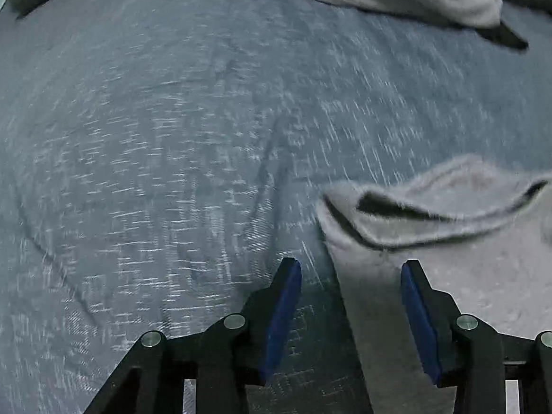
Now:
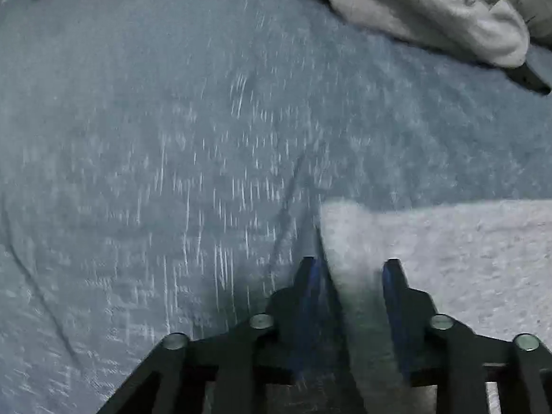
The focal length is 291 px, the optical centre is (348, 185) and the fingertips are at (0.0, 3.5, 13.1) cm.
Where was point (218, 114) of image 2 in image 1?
[202, 96]
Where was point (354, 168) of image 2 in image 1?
[325, 127]
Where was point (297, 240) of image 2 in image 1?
[275, 191]
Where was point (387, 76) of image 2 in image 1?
[356, 46]
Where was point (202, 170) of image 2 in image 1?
[192, 144]
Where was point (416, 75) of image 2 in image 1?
[385, 42]
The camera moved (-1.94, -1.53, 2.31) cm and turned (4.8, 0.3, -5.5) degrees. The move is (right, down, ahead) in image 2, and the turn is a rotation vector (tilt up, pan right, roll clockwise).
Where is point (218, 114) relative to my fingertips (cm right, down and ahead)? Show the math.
In image 1: (202, 96)
Lens distortion: too large to triangulate
Estimated depth ≈ 18.7 cm
Right of the camera ≈ -9.2 cm
Down from the camera ≈ -5.1 cm
Offset = (right, down, depth) - fingertips = (-9.2, -5.1, 18.7) - (0.0, 3.5, 13.1) = (-9.2, -8.6, 5.6) cm
Is that point where the fingertips would close? no
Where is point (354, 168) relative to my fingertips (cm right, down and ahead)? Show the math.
In image 1: (325, 127)
Lens distortion: small
Corrected for the turn = (325, 127) rotated by (-4.8, -0.3, 5.5) degrees = (328, 150)
Parallax in x = 328 - 354 = -26 px
Pixels from centre = 328 - 348 = -20 px
Depth = (focal length · move right - pixels from centre · move ahead) / parallax = (291 · (-1.94) - (-20) · 2.31) / (-26) = (-564.54 - (-46.2)) / (-26) = -518.34 / (-26) = 19.9 cm
Right of the camera = (x - centre x) · depth / focal length = (354 - 348) · 19.9 / 291 = 0.4 cm
Down from the camera = (y - centre y) · depth / focal length = (168 - 185) · 19.9 / 291 = -1.2 cm
Offset = (right, down, depth) - fingertips = (0.4, -1.2, 19.9) - (0.0, 3.5, 13.1) = (0.4, -4.7, 6.8) cm
Is that point where the fingertips would close? no
